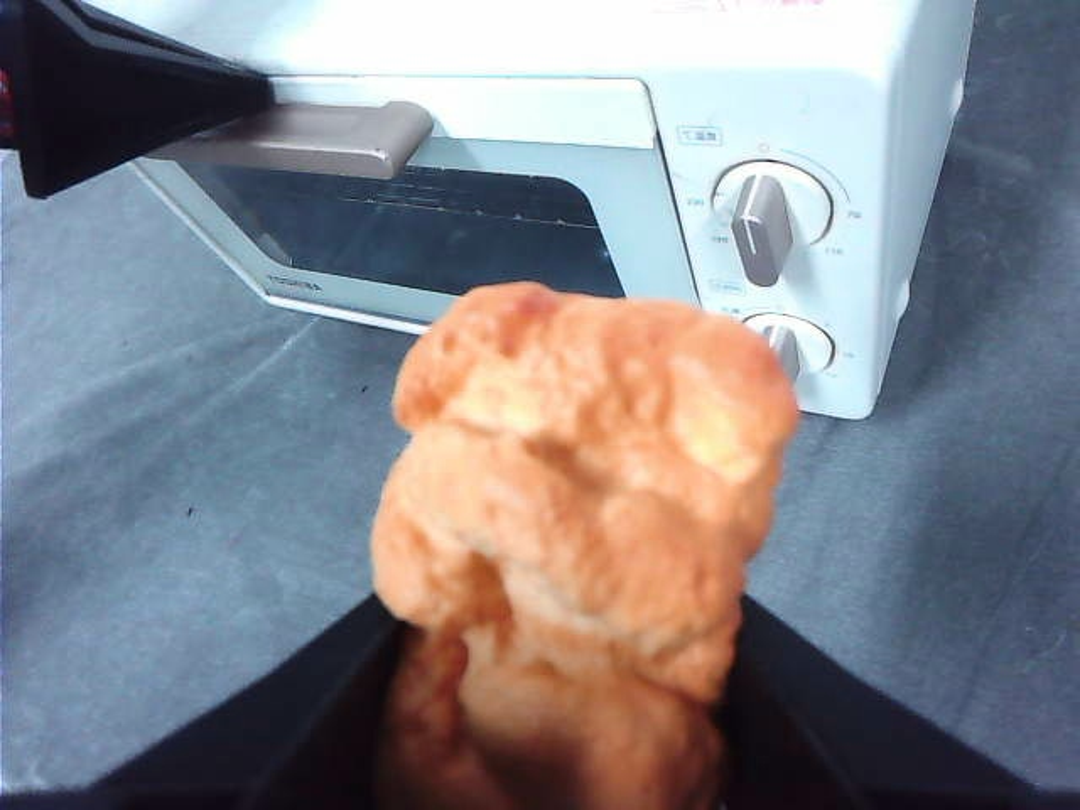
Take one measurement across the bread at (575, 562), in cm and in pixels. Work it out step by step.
Actual size ≈ 4.3 cm
Edges: (374, 530), (743, 590)
Size in pixels = √((743 − 374)² + (590 − 530)²) = 374 px
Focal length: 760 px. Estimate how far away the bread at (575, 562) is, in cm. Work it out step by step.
Distance from the camera = focal length × actual size / size in pixels = 760 × 4.3 / 374 = 8.7 cm
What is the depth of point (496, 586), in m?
0.084
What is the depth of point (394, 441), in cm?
43.1
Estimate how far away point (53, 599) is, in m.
0.445
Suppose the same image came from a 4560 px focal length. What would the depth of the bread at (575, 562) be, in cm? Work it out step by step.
Distance from the camera = focal length × actual size / size in pixels = 4560 × 4.3 / 374 = 52.4 cm
